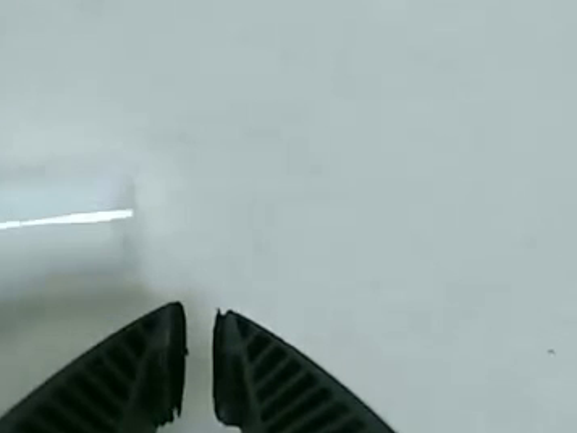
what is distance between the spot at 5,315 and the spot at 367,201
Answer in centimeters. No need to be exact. Just about 7cm.
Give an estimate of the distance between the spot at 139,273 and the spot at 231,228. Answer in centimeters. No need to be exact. My estimate is 2cm.
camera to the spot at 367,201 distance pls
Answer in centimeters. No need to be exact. Roughly 15cm.
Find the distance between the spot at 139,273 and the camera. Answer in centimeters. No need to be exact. Maybe 14cm.
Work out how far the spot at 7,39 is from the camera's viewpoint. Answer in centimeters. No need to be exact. 13cm or so.
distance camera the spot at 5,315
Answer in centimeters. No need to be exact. Somewhere near 14cm.
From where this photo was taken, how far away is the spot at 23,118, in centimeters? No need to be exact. Roughly 13cm.
